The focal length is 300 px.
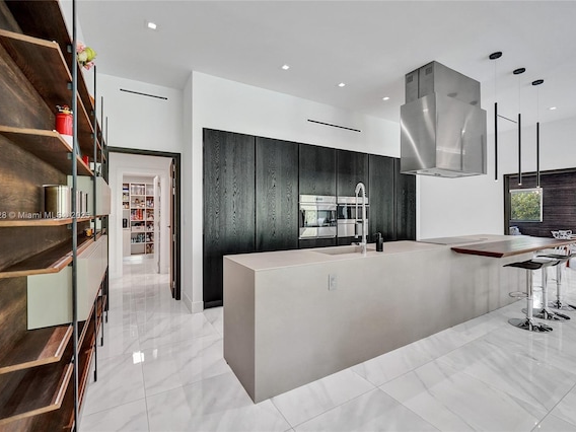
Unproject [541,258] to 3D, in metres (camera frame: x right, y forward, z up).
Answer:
(3.13, 3.70, -0.52)

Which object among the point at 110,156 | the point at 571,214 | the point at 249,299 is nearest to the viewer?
the point at 249,299

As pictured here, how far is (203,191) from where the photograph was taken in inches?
149

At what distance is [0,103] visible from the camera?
1.10 meters

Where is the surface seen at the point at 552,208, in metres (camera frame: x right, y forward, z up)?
(8.04, 9.12, 0.23)

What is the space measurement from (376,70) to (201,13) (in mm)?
2281

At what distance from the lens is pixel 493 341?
2.89 meters

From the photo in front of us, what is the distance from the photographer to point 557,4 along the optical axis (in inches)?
105

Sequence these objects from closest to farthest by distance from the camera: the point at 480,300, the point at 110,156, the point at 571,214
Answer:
the point at 480,300, the point at 110,156, the point at 571,214

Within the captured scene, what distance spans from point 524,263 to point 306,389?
2827 millimetres

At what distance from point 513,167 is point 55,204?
8613mm

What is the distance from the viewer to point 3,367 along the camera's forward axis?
1.01 m

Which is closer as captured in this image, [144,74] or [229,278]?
[229,278]

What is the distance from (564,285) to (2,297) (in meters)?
7.07

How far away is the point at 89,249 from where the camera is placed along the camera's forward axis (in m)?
1.76

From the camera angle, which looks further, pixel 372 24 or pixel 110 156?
pixel 110 156

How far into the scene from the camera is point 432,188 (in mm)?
6469

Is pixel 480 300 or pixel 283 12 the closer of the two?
pixel 283 12

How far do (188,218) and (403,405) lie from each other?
10.3ft

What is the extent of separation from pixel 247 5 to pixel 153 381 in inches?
127

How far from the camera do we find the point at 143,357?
2.58 meters

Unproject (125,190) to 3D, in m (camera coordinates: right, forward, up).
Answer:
(-5.00, 9.04, 0.79)

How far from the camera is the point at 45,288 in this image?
1238 mm
